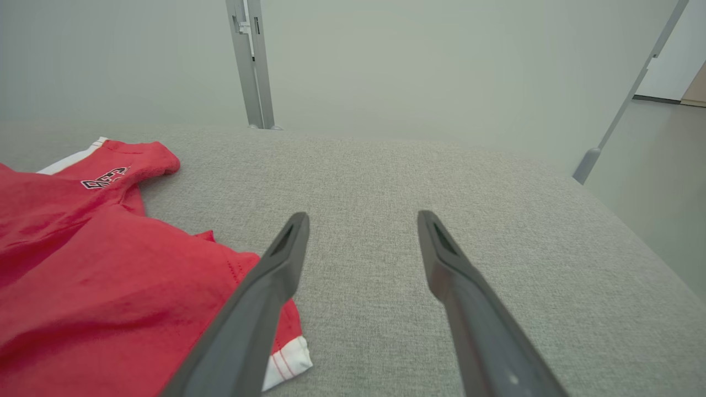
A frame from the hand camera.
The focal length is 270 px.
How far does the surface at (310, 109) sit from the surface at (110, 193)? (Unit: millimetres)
583

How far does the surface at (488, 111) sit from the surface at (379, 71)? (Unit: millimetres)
322

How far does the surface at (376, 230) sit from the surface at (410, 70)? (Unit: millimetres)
572

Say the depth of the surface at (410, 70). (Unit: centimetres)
68.3

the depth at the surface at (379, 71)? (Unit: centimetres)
68.6

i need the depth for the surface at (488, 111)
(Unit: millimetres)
740

